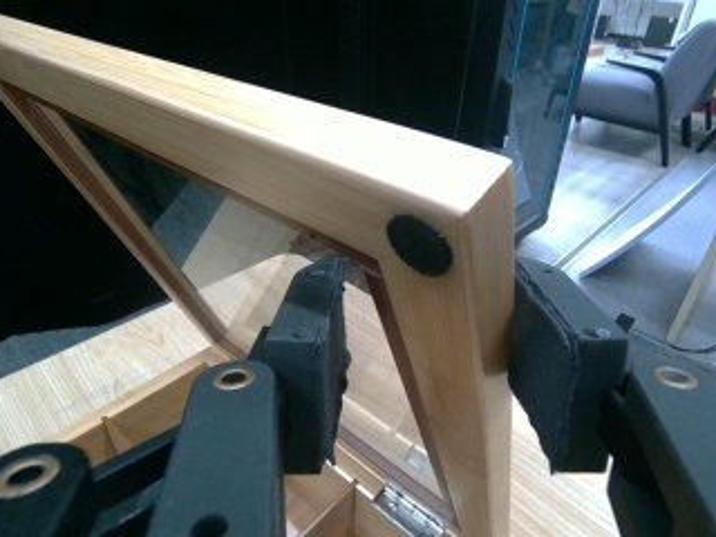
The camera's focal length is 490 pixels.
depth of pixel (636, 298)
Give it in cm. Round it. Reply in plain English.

Around 161cm.

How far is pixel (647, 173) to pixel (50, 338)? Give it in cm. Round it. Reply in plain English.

Looks like 278cm.

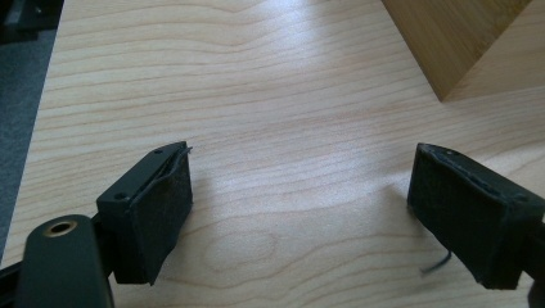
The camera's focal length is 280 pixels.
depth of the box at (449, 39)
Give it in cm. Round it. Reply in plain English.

Around 11cm.

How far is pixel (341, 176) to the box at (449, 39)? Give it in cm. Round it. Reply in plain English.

Looks like 7cm.

